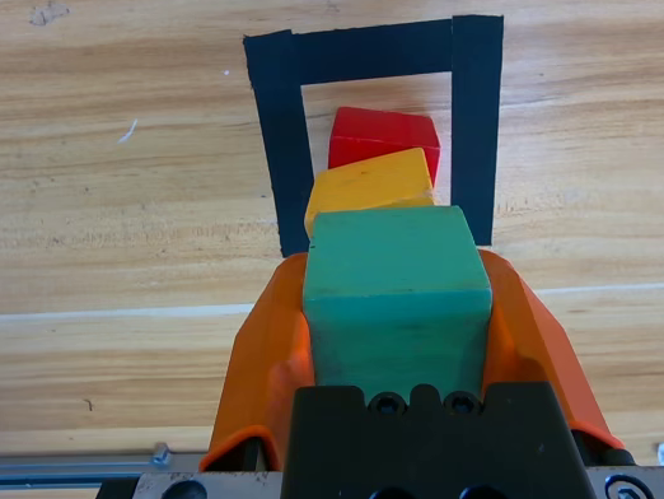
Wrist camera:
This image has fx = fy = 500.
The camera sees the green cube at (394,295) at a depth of 10.8 cm.
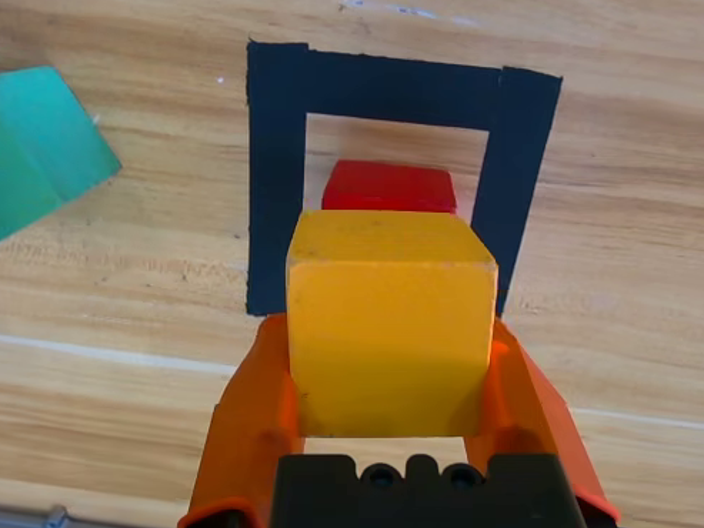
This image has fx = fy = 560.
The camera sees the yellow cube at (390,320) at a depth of 11.5 cm.
